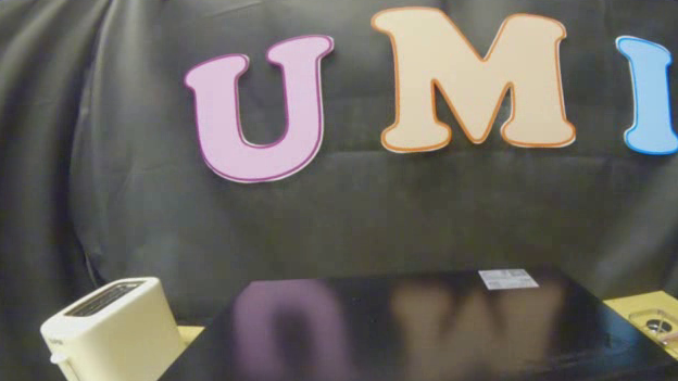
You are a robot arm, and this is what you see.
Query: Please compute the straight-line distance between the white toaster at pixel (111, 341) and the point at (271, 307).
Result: about 25.7 centimeters
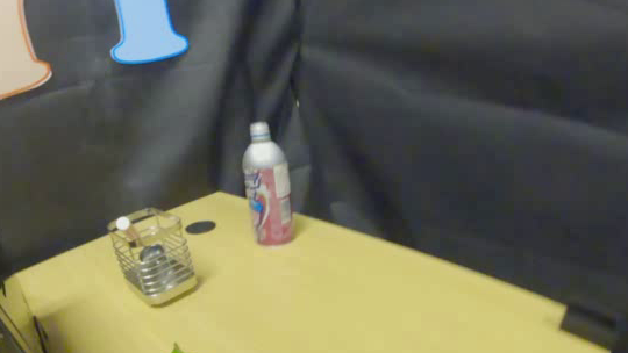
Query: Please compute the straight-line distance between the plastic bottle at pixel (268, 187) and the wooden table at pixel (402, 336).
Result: about 29.5 centimeters
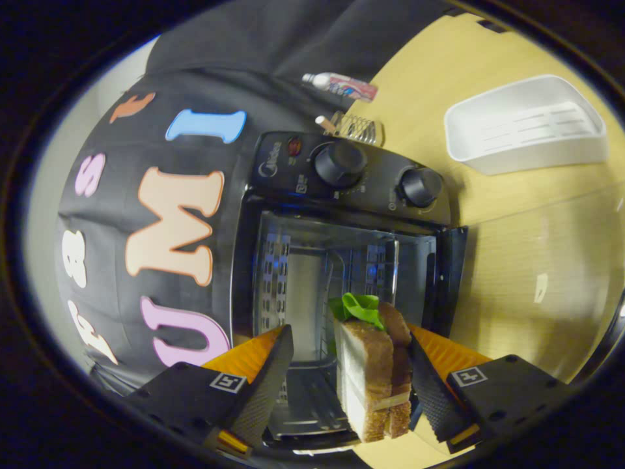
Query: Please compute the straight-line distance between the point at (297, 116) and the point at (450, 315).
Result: about 86.7 centimeters
